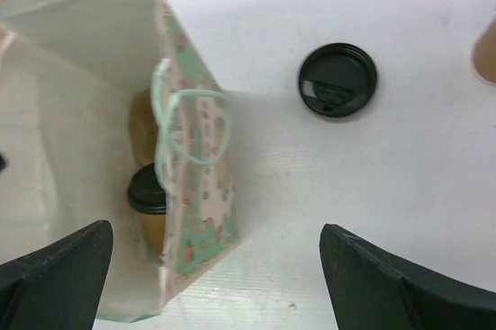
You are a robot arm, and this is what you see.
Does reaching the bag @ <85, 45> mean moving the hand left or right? left
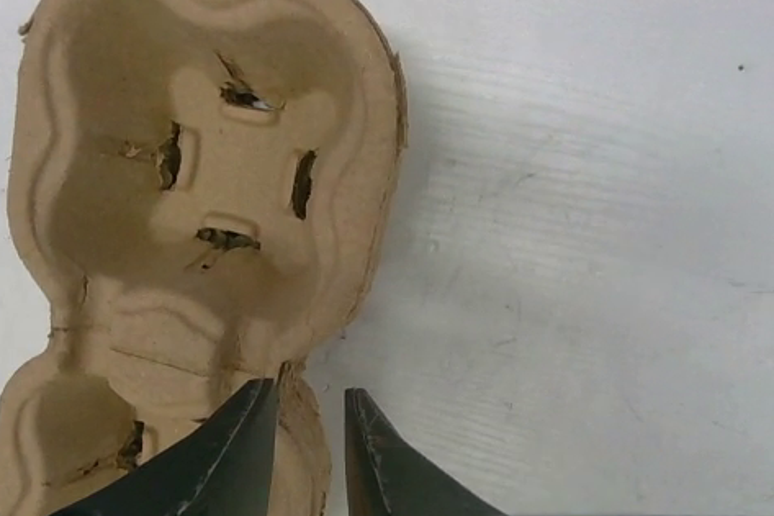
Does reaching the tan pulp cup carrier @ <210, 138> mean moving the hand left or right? left
